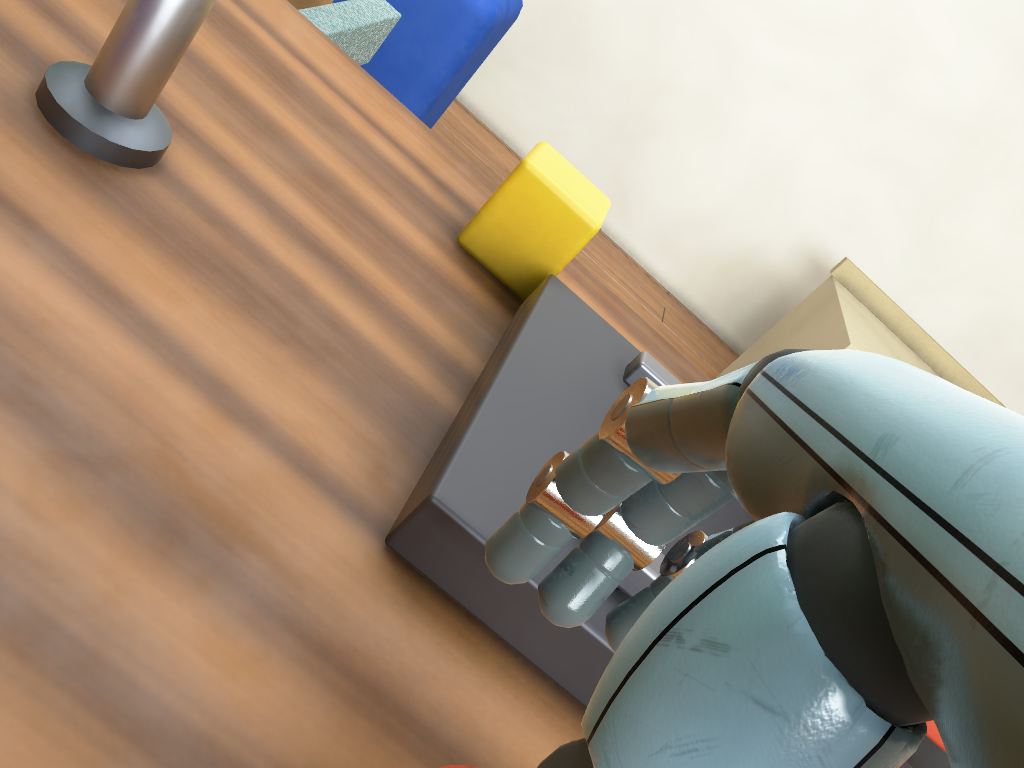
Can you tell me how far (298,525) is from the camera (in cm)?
26.6

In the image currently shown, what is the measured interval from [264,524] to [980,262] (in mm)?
3131

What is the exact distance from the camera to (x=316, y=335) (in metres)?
0.33

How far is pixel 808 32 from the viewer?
110.23 inches

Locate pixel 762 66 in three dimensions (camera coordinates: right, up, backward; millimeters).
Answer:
(745, 945, -2864)

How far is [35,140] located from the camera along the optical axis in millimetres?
303

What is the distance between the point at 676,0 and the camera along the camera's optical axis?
2838 millimetres

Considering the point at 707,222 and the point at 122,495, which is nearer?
the point at 122,495

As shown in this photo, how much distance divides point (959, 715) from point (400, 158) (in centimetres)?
44.3

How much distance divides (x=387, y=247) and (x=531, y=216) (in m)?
0.07

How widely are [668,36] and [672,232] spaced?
604mm

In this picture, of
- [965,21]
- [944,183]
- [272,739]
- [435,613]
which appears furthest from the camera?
[944,183]

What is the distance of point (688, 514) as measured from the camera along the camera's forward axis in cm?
22.9

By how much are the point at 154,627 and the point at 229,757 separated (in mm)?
33

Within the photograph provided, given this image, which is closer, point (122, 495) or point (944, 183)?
point (122, 495)

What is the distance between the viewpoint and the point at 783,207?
302.4cm

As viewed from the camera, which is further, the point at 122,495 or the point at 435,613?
the point at 435,613

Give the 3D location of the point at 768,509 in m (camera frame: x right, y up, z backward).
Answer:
(0.034, -0.017, -0.128)

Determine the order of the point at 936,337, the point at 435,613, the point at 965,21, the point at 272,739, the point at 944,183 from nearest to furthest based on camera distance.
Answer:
1. the point at 272,739
2. the point at 435,613
3. the point at 965,21
4. the point at 944,183
5. the point at 936,337

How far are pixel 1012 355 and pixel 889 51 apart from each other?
1.05m

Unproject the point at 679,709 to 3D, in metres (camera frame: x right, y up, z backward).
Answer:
(0.018, -0.035, -0.104)

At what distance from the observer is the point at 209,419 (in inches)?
10.67

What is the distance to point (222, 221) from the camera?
342 millimetres
